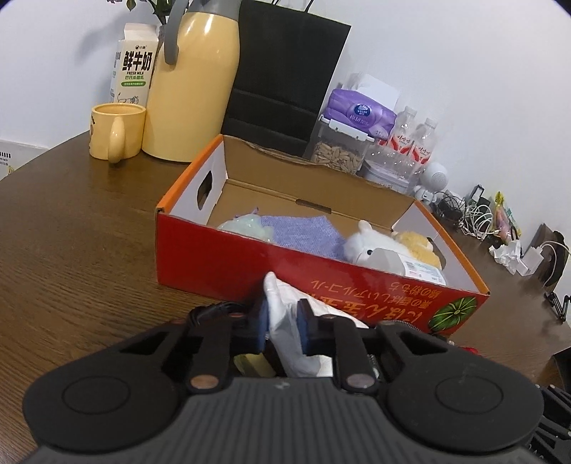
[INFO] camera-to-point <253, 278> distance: 19cm
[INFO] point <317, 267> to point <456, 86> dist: 70cm
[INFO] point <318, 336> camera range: 9cm
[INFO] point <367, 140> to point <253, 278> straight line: 41cm
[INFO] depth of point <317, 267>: 19cm
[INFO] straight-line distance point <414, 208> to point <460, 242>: 27cm
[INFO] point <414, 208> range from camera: 40cm
